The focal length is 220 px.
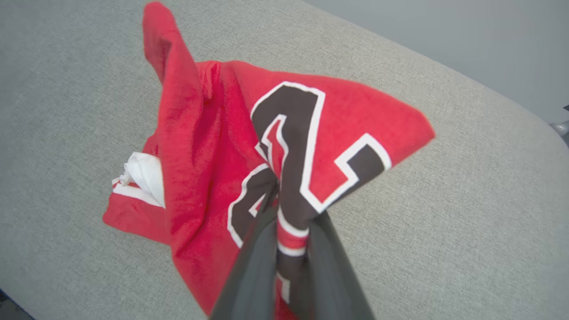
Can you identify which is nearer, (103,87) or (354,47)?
(103,87)

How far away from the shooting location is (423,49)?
47.9cm

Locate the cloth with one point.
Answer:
[293,151]

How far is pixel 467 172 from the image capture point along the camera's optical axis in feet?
0.789

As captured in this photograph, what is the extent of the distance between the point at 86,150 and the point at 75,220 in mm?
70

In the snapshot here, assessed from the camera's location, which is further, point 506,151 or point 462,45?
point 462,45

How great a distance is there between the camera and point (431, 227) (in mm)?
216

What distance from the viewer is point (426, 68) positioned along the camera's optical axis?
0.990 ft

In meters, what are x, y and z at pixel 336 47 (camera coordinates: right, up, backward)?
(0.072, 0.151, -0.291)

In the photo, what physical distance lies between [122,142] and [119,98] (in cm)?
5.4

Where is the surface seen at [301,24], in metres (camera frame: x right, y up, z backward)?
(0.026, 0.190, -0.302)

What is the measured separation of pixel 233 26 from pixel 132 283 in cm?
31.0

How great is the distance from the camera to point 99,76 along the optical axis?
9.58 inches

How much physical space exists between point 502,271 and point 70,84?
50.9 cm

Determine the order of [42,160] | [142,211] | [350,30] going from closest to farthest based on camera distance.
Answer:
1. [142,211]
2. [42,160]
3. [350,30]

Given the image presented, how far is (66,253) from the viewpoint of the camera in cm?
19.7

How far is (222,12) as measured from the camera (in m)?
0.292

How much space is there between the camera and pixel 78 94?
0.236 meters
